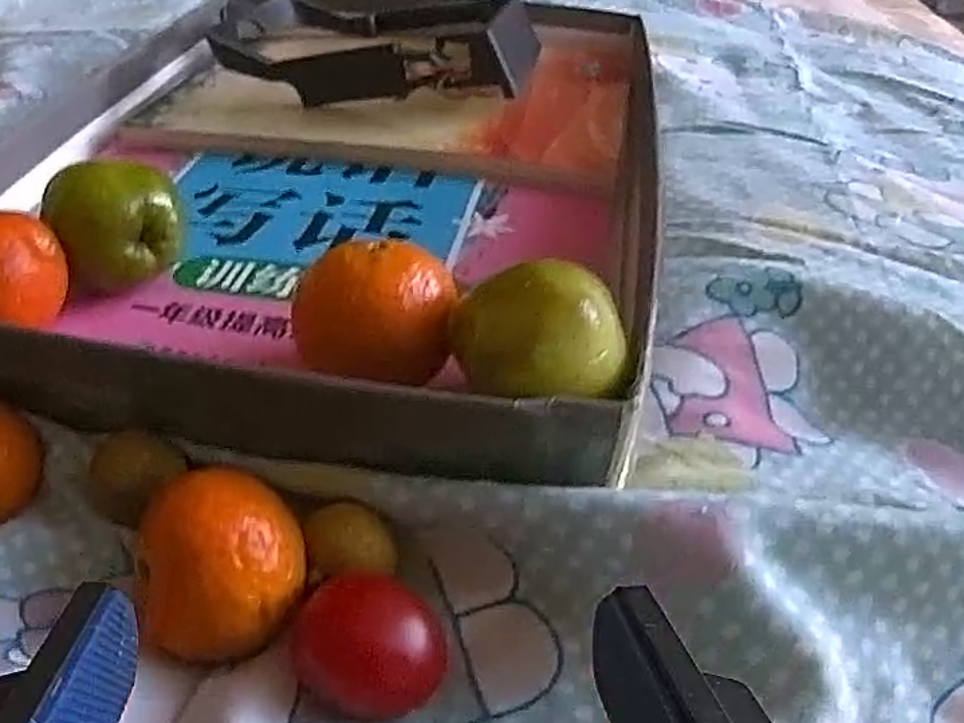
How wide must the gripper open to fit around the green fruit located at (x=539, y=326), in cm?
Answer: Maybe 3.7 centimeters.
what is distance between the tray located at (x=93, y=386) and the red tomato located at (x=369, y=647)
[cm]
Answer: roughly 9.2 centimeters
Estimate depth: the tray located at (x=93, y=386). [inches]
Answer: Somewhere near 7.6 inches.
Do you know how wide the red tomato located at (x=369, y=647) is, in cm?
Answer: It's about 3.0 centimeters across.
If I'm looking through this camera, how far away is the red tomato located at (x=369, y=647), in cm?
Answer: 15.2 centimeters, roughly.
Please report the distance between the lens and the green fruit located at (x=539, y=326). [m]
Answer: It's 0.166 meters away.
